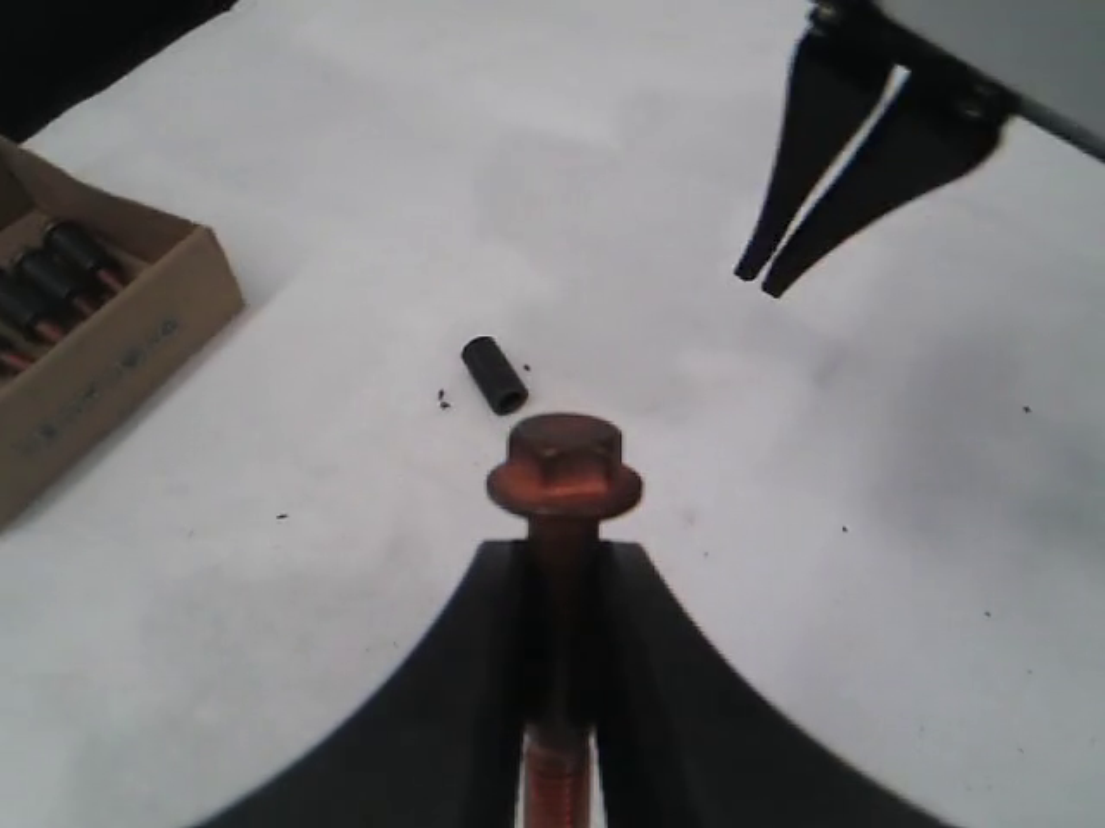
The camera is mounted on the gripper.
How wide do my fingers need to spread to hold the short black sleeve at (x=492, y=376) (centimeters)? I'd estimate 1.8 centimeters.
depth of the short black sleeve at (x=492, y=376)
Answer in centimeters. Estimated at 35.8 centimeters.
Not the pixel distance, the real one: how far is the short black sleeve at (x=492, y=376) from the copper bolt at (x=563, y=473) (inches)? Looks like 10.2 inches.
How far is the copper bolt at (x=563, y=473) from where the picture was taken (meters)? 0.101 meters or so.
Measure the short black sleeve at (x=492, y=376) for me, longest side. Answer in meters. Maybe 0.035 meters.
